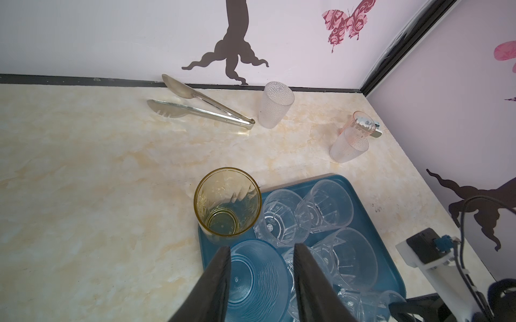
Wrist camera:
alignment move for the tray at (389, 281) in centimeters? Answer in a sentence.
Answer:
The move is 27.1 cm to the right and 30.4 cm down.
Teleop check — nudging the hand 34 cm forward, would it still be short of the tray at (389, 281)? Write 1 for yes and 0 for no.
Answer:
0
